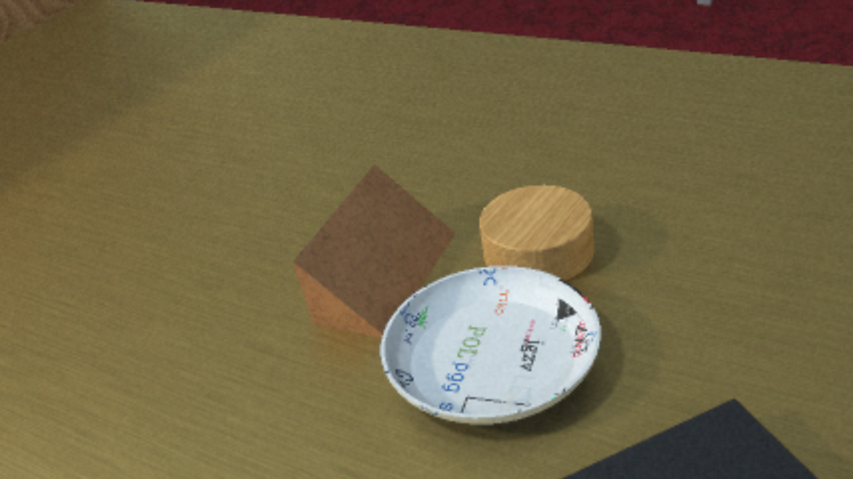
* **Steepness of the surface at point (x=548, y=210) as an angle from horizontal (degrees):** 0°
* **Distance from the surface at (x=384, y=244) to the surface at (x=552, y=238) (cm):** 7 cm
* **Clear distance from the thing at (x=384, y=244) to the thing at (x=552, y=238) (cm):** 2 cm
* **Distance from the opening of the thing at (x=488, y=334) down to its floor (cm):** 1 cm
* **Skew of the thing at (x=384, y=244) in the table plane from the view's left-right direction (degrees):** 66°
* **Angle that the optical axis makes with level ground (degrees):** 35°
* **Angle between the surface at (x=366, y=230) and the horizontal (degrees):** 44°
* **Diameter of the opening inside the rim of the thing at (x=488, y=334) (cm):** 8 cm
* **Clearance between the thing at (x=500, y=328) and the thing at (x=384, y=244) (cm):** 1 cm
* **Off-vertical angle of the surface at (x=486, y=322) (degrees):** 90°
